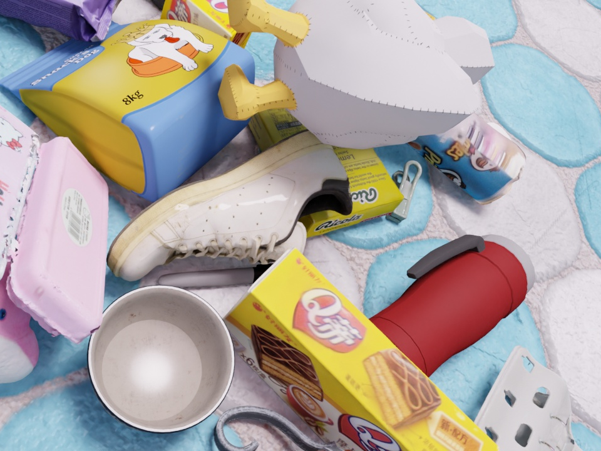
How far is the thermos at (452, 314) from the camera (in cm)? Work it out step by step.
Opposite edges: (397, 348), (517, 244)
Actual size across the view ≈ 15.8 cm
Size in the image = √((517 − 397)² + (348 − 244)²) = 159 px
Focal length ≈ 570 px
Depth = focal length × actual size / size in the image = 570 × 15.8 / 159 = 56.6 cm
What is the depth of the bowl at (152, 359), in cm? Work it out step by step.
Opposite edges: (161, 286), (161, 433)
Actual size across the view ≈ 12.0 cm
Size in the image = 433 − 286 = 147 px
Depth = focal length × actual size / size in the image = 570 × 12.0 / 147 = 46.5 cm
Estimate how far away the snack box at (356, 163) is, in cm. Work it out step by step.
Opposite edges: (284, 109), (349, 226)
Actual size across the view ≈ 14.9 cm
Size in the image = √((349 − 284)² + (226 − 109)²) = 134 px
Depth = focal length × actual size / size in the image = 570 × 14.9 / 134 = 63.4 cm
